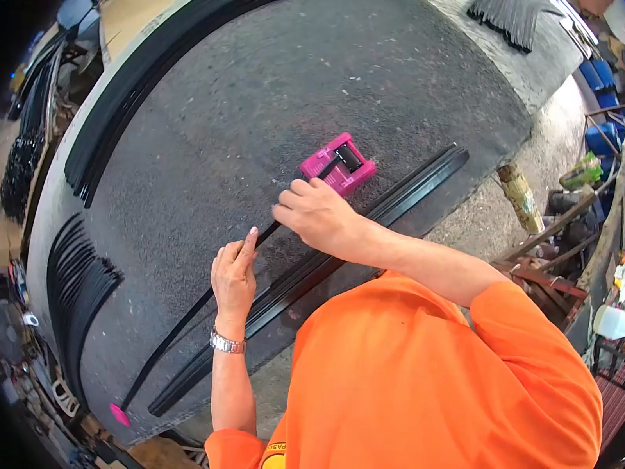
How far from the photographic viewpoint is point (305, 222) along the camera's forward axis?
0.32 m

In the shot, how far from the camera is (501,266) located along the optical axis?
1219mm

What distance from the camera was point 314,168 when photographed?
0.43 meters

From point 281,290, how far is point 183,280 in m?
0.24

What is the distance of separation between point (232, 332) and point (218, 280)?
0.09 m

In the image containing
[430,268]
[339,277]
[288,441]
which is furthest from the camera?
[339,277]

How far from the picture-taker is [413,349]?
0.23 meters

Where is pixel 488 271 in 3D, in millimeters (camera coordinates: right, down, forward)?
(236, 49, 260)

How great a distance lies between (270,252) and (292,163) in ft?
0.59

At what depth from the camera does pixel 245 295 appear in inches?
14.67

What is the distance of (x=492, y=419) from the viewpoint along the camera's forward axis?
0.10 m

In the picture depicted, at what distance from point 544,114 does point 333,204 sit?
7.007ft

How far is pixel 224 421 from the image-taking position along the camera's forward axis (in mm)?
287

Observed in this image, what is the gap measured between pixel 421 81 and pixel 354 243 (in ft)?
1.38

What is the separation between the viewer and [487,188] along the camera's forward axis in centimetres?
117.7

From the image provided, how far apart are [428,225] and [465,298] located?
0.21 m

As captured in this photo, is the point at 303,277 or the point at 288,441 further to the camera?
the point at 303,277

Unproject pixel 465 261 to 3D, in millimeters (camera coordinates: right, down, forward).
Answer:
(206, 37, 277)

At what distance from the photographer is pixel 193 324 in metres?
0.49

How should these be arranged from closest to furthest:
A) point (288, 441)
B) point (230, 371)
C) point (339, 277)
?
point (288, 441)
point (230, 371)
point (339, 277)

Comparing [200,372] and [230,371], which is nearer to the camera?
[230,371]

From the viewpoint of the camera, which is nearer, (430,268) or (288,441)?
(288,441)

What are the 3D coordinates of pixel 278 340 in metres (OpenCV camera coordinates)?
(-0.079, 0.228, 0.483)
